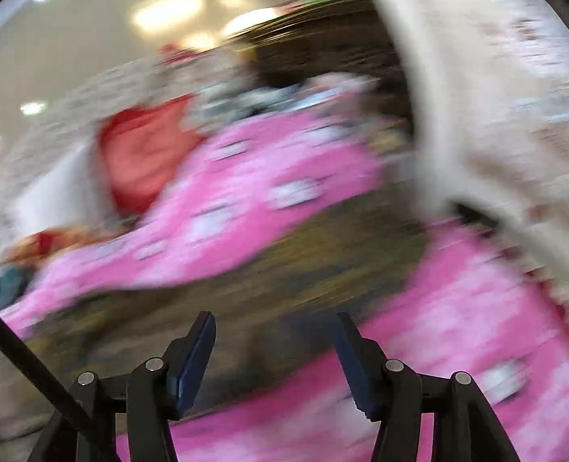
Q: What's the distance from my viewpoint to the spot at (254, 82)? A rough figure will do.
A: 757 millimetres
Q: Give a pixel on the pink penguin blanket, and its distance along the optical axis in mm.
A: (458, 337), 143 millimetres
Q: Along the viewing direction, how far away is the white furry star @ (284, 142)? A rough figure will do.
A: I can't tell, because I don't see any white furry star.
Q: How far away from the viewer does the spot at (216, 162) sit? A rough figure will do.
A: 337 millimetres
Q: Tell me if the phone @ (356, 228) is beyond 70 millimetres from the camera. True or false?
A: I can't tell, because I don't see any phone.
